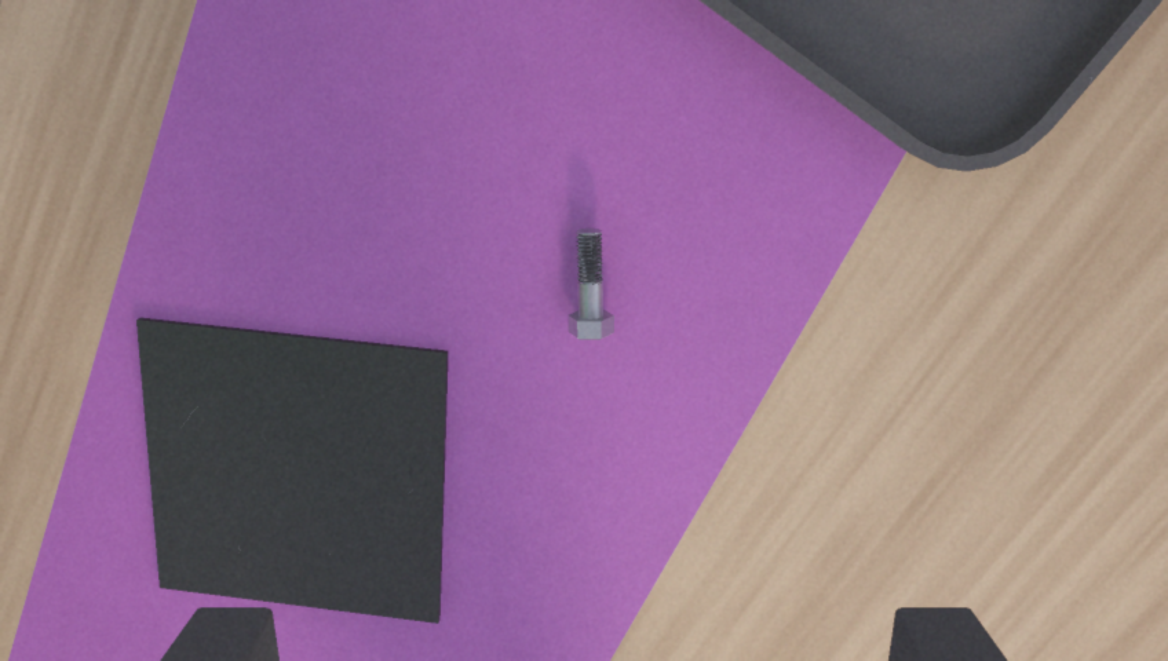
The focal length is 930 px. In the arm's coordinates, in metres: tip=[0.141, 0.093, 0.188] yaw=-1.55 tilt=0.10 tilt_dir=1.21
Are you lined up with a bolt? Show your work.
Bolt: pixel (590, 291)
Spot straight below the gripper: (644, 240)
Error right in the image ≈ -0.015 m
Error up in the image ≈ -0.014 m
Image right, in the arm's axes = (cos(yaw), sin(yaw)) = (cos(-1.55), sin(-1.55)) = (0.021, -1.000)
Image up, in the arm's axes = (-sin(yaw), cos(yaw)) = (1.000, 0.021)
Move = error right · image right + error up · image up = -0.015 · (0.021, -1.000) + (-0.014) · (1.000, 0.021) = (-0.014, 0.015) m
Target = tip + move = (0.141, 0.093) + (-0.014, 0.015) = (0.127, 0.108) m
Length of the move = √((-0.014)² + 0.015²) = 0.021 m
Lined up (within 0.02 m)? 0.021 ≥ 0.02, so no
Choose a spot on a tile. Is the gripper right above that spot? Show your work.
Tile: pixel (296, 467)
Spot straight below the gripper: (644, 240)
Error right in the image ≈ -0.118 m
Error up in the image ≈ -0.082 m
Image right, in the arm's axes = (cos(yaw), sin(yaw)) = (cos(-1.55), sin(-1.55)) = (0.021, -1.000)
Image up, in the arm's axes = (-sin(yaw), cos(yaw)) = (1.000, 0.021)
Move = error right · image right + error up · image up = -0.118 · (0.021, -1.000) + (-0.082) · (1.000, 0.021) = (-0.084, 0.116) m
Target = tip + move = (0.141, 0.093) + (-0.084, 0.116) = (0.057, 0.209) m
Length of the move = √((-0.084)² + 0.116²) = 0.143 m
Lined up (within 0.02 m)? 0.143 ≥ 0.02, so no
